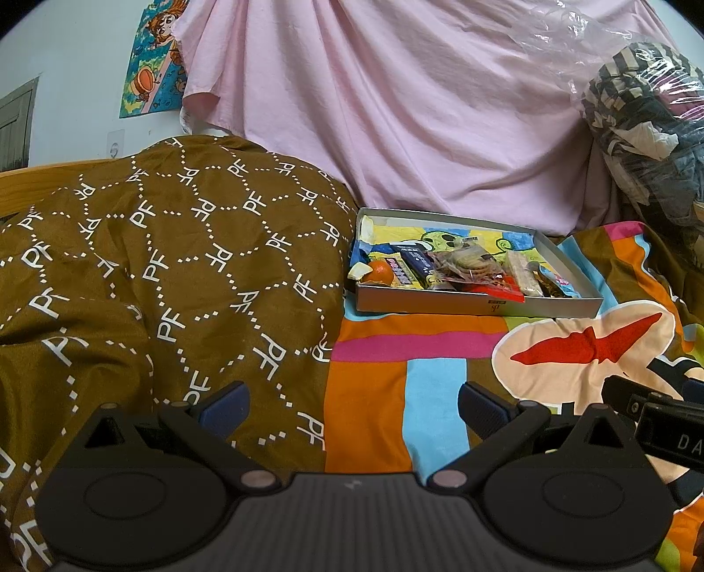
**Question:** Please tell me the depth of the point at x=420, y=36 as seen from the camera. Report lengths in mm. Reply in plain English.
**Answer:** The distance from the camera to the point at x=420, y=36 is 464 mm.

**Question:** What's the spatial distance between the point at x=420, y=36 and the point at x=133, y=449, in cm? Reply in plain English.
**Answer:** The distance from the point at x=420, y=36 to the point at x=133, y=449 is 71.1 cm.

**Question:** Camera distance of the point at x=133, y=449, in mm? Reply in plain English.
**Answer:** The camera is separated from the point at x=133, y=449 by 61 mm.

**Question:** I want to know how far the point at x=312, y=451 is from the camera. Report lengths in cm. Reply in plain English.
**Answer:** The estimated depth of the point at x=312, y=451 from the camera is 21.6 cm.

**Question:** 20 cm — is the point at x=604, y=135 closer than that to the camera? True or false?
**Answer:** false

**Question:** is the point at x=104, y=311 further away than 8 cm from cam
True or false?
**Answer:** true

